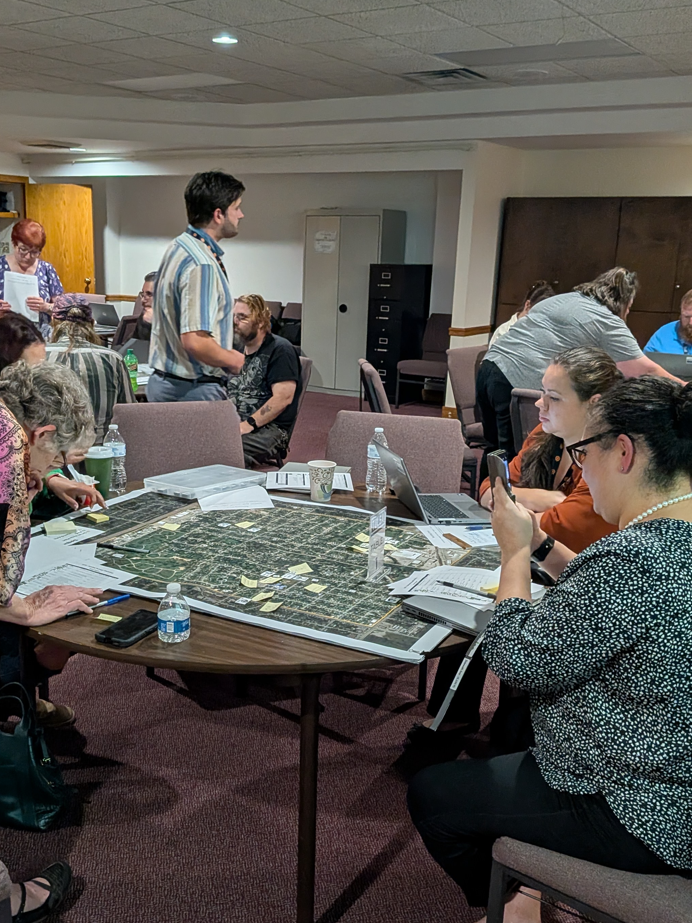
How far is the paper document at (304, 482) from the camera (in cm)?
308.5
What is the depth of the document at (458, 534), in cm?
280.5
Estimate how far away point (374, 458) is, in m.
3.081
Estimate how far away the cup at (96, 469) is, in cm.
296.8
